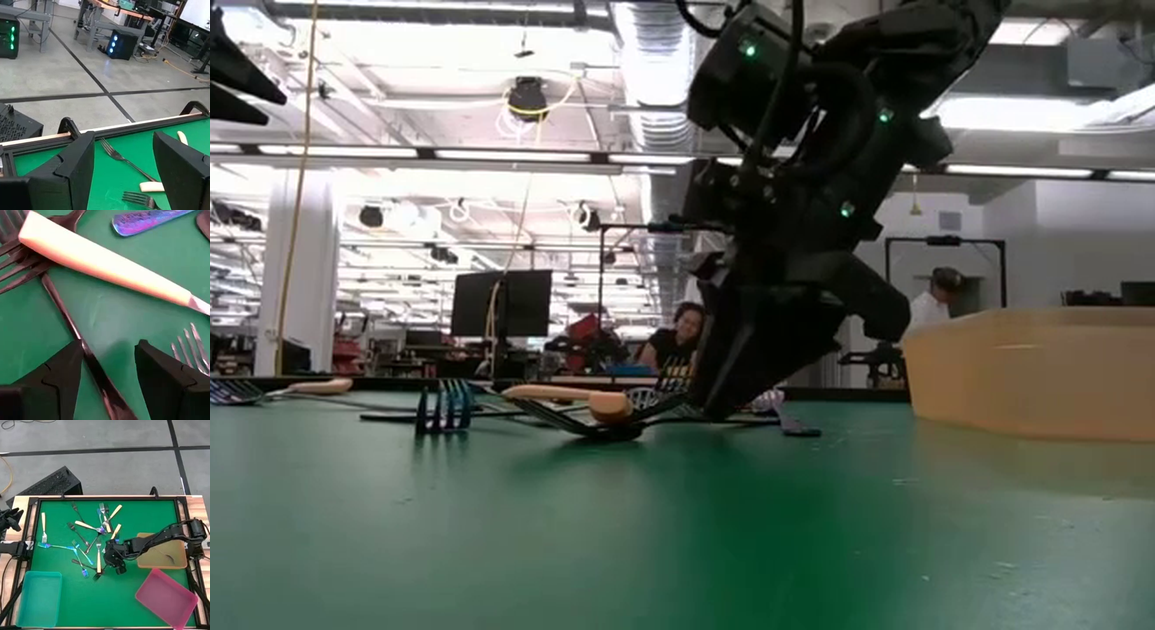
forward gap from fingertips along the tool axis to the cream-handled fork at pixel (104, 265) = 0.4 inches
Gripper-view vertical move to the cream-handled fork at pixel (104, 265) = up
